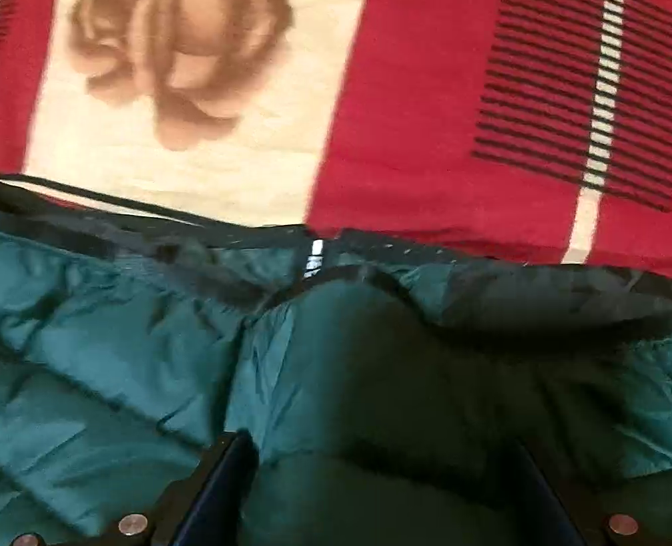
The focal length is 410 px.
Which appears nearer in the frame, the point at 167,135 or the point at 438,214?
the point at 438,214

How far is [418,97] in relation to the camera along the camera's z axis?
20.2 cm

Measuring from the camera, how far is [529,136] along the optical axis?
0.622ft

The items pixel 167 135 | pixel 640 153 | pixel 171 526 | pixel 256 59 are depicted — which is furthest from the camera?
pixel 167 135

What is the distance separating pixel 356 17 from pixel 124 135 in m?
0.17

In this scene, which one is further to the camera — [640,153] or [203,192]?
[203,192]

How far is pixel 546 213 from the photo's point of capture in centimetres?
19.3

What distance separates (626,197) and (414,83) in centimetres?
12.8

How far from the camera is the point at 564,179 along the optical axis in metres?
0.19

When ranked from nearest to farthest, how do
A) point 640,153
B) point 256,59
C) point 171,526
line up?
1. point 171,526
2. point 640,153
3. point 256,59

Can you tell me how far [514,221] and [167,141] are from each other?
21.4 cm

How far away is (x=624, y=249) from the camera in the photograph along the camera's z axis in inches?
7.18

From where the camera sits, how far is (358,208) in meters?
0.22

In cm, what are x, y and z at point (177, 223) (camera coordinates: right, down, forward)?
(-10.2, -3.4, 25.2)

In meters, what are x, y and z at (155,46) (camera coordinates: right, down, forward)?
(-0.125, -0.159, 0.234)

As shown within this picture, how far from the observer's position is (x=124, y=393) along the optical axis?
0.19 meters

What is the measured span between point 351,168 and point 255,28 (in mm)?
110

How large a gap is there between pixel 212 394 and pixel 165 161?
0.511 ft

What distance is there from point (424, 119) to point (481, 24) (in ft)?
0.22

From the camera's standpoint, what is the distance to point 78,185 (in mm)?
269

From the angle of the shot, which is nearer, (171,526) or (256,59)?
(171,526)

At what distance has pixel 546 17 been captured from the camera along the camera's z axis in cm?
17.5

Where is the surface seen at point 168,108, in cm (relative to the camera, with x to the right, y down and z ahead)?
(-11.0, -11.0, 24.0)
